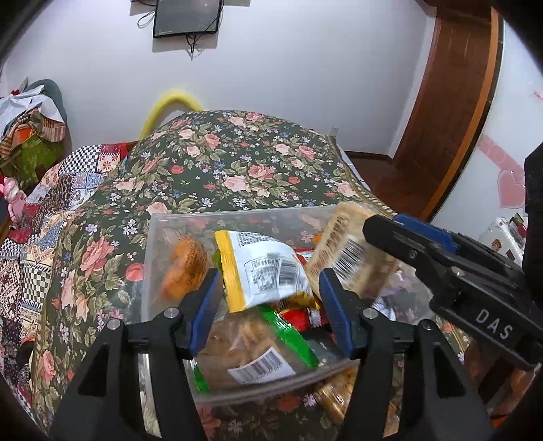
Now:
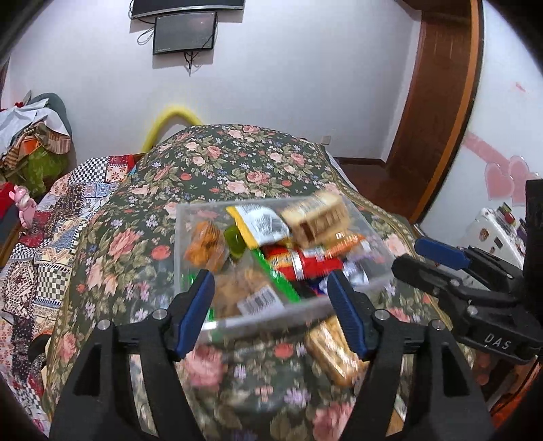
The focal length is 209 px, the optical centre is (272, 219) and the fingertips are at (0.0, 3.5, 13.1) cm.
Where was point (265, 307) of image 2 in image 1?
[268, 374]
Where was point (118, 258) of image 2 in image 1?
[89, 276]
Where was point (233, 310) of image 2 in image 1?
[224, 377]
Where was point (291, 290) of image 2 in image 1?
[304, 347]
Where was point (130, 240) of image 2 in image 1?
[103, 252]
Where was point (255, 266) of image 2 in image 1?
[253, 316]
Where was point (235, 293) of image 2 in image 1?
[227, 353]
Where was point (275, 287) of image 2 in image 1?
[281, 344]
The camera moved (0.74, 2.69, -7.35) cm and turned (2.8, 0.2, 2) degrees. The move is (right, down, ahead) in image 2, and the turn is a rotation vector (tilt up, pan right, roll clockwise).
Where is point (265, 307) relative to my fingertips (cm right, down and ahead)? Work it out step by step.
In image 1: (268, 374)
Lens distortion: too large to triangulate
Depth ~ 17.2 cm
Right of the camera ~ -0.6 cm
Down from the camera ~ 7.8 cm
From the fingertips = (right, down, depth) - fingertips = (-0.6, 7.8, 17.2) - (0.0, 3.5, 13.1) = (-0.6, 4.3, 4.1) cm
Between the fingers? no
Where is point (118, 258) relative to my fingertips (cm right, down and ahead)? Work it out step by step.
In image 1: (89, 276)
Lens distortion: too large to triangulate
Depth ~ 24.3 cm
Right of the camera ~ -22.8 cm
Down from the camera ~ 5.8 cm
From the fingertips = (right, down, depth) - fingertips = (-22.8, 5.8, 24.3) - (0.0, 3.5, 13.1) = (-22.8, 2.3, 11.2) cm
Between the fingers? no
